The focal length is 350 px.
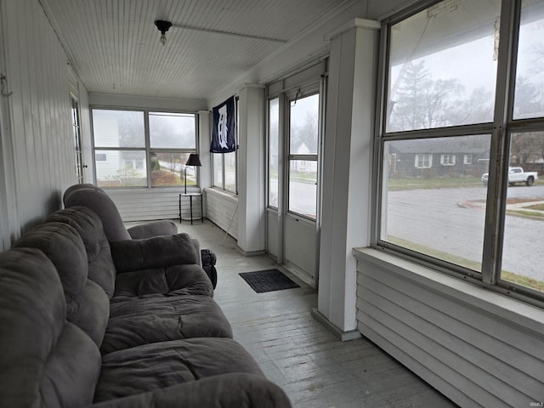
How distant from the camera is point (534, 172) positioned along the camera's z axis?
1607 millimetres

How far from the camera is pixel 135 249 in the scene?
2.63 meters

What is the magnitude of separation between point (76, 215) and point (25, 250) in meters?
0.88

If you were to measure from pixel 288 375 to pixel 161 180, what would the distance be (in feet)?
19.9

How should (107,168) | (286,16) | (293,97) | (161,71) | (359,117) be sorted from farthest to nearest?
(107,168), (161,71), (293,97), (286,16), (359,117)

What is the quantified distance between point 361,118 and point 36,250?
6.78ft

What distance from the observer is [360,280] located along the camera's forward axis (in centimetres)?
260

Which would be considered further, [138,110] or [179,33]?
[138,110]

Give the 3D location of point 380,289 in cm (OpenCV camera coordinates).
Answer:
(74, 59, 243)

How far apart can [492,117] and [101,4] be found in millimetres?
2877

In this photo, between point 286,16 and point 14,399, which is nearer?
point 14,399

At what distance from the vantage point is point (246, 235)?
484 cm

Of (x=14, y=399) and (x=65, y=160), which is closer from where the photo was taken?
(x=14, y=399)

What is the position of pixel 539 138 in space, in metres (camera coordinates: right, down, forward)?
(1.19, -0.29, 1.58)

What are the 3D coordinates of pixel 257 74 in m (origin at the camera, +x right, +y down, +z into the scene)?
(-0.18, -1.70, 4.64)

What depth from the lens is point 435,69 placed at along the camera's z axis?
82.7 inches

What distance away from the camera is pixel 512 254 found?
1.72 meters

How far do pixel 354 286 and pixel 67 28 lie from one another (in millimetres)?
3419

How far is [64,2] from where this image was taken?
274 centimetres

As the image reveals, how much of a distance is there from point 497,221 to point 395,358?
1133 millimetres

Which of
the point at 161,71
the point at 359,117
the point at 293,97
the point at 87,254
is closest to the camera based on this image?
the point at 87,254

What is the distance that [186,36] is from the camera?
3.52 m

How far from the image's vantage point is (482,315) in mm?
1739
